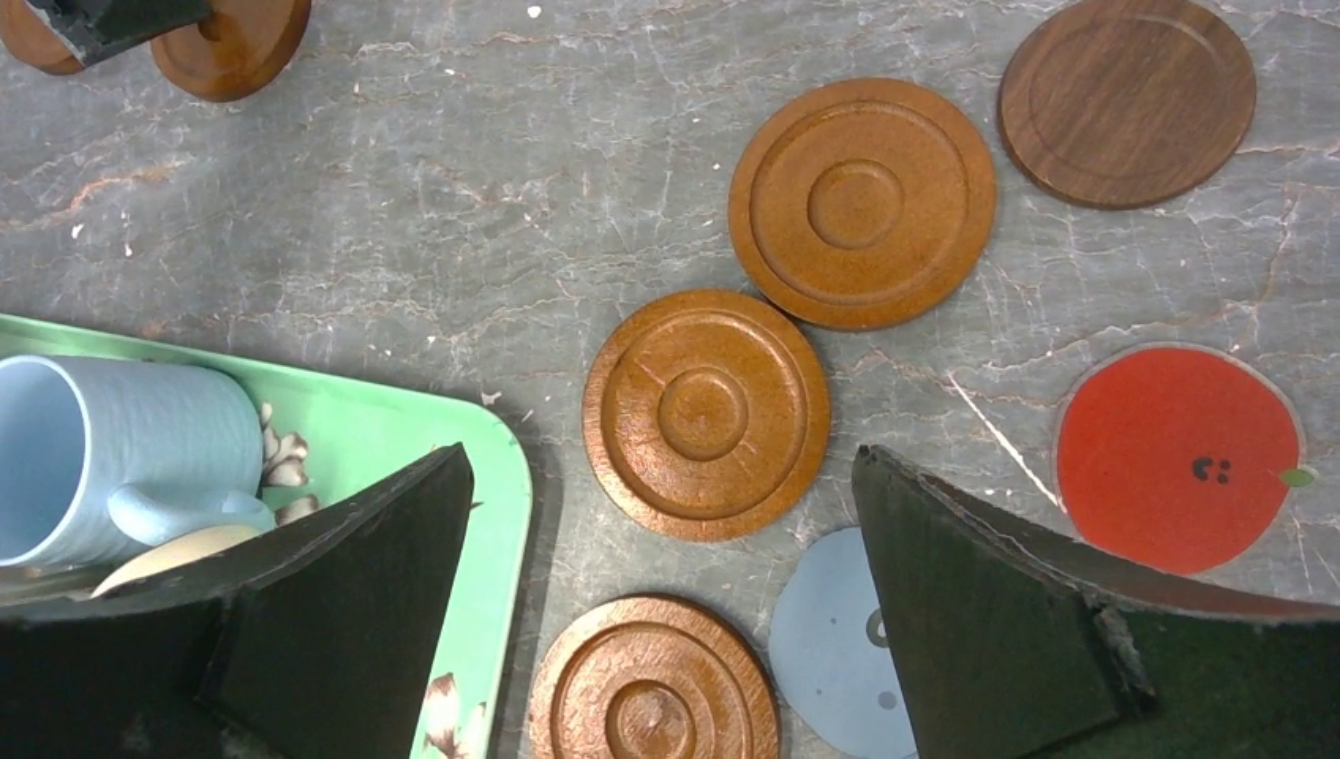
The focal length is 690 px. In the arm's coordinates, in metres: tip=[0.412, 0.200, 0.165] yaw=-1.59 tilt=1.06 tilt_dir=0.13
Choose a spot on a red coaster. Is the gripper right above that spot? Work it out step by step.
Red coaster: pixel (1179, 441)
Spot straight below the gripper: (750, 474)
Error right in the picture ≈ 0.162 m
Error up in the picture ≈ 0.012 m
Picture right, in the arm's axes = (cos(yaw), sin(yaw)) = (cos(-1.59), sin(-1.59)) = (-0.019, -1.000)
Picture up, in the arm's axes = (-sin(yaw), cos(yaw)) = (1.000, -0.019)
Move = error right × picture right + error up × picture up = 0.162 × (-0.019, -1.000) + 0.012 × (1.000, -0.019) = (0.009, -0.162) m
Target = tip + move = (0.412, 0.200) + (0.009, -0.162) = (0.421, 0.038) m
Distance to move = √(0.009² + (-0.162)²) = 0.162 m
Lined up (within 0.02 m)? 0.162 ≥ 0.02, so no
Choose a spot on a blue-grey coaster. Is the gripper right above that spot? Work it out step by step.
Blue-grey coaster: pixel (835, 675)
Spot straight below the gripper: (750, 474)
Error right in the picture ≈ 0.032 m
Error up in the picture ≈ -0.081 m
Picture right, in the arm's axes = (cos(yaw), sin(yaw)) = (cos(-1.59), sin(-1.59)) = (-0.019, -1.000)
Picture up, in the arm's axes = (-sin(yaw), cos(yaw)) = (1.000, -0.019)
Move = error right × picture right + error up × picture up = 0.032 × (-0.019, -1.000) + (-0.081) × (1.000, -0.019) = (-0.082, -0.030) m
Target = tip + move = (0.412, 0.200) + (-0.082, -0.030) = (0.330, 0.170) m
Distance to move = √((-0.082)² + (-0.030)²) = 0.087 m
Lined up (within 0.02 m)? 0.087 ≥ 0.02, so no
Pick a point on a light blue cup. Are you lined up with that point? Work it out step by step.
Light blue cup: pixel (127, 434)
Spot straight below the gripper: (750, 474)
Error right in the picture ≈ -0.262 m
Error up in the picture ≈ 0.017 m
Picture right, in the arm's axes = (cos(yaw), sin(yaw)) = (cos(-1.59), sin(-1.59)) = (-0.019, -1.000)
Picture up, in the arm's axes = (-sin(yaw), cos(yaw)) = (1.000, -0.019)
Move = error right × picture right + error up × picture up = -0.262 × (-0.019, -1.000) + 0.017 × (1.000, -0.019) = (0.022, 0.262) m
Target = tip + move = (0.412, 0.200) + (0.022, 0.262) = (0.434, 0.462) m
Distance to move = √(0.022² + 0.262²) = 0.263 m
Lined up (within 0.02 m)? 0.263 ≥ 0.02, so no
